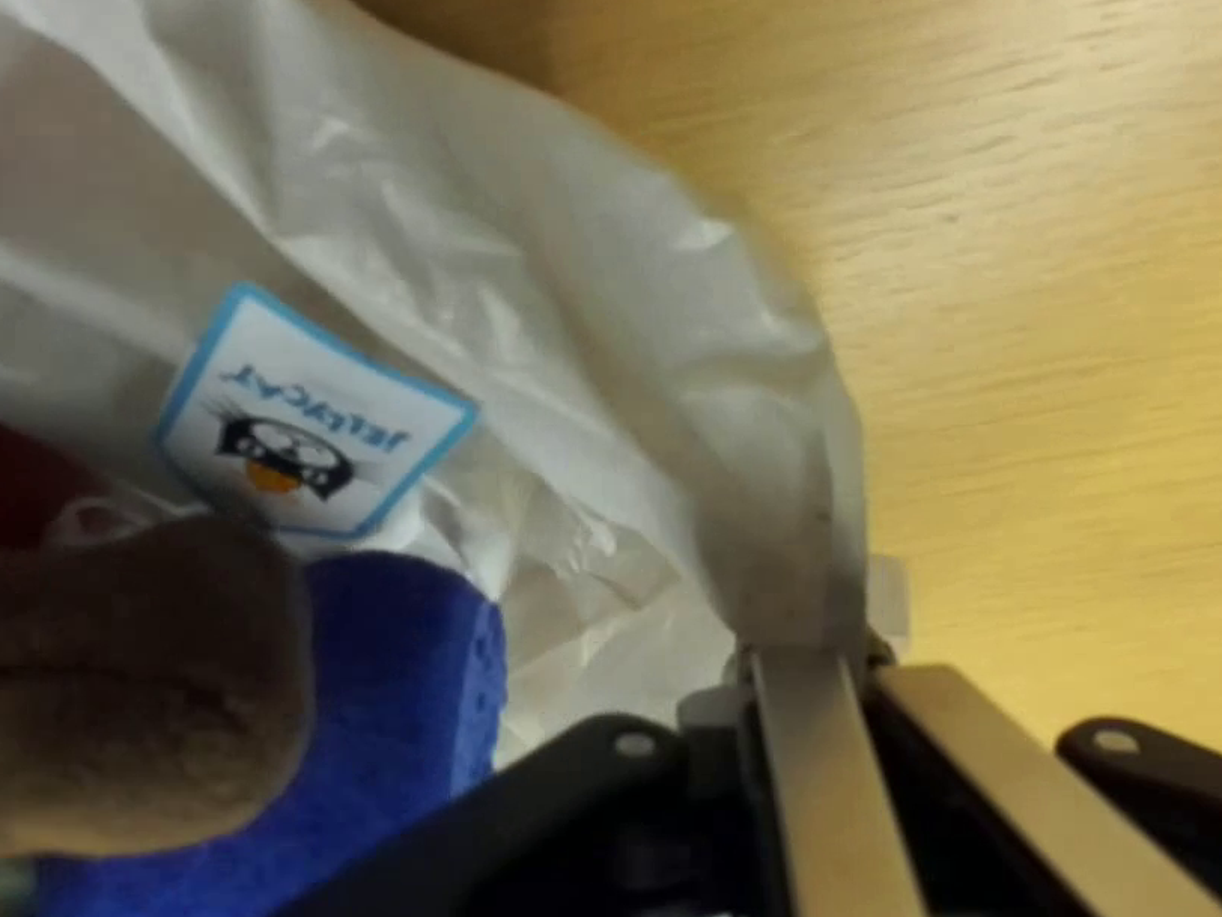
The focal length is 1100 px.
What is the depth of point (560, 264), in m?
0.12
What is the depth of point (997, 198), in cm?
20.2
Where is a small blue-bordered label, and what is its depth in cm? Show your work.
Location: (315, 410)
Endpoints: (184, 369), (414, 491)
Size in pixels = sqrt((414 - 184)^2 + (491 - 369)^2) = 260 px
True size ≈ 3.3 cm
Distance from the camera = focal length * true size / size in pixels = 1100 * 3.3 / 260 = 14.0 cm
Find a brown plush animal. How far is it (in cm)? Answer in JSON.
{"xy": [83, 690], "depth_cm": 12.0}
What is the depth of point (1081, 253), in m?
0.21
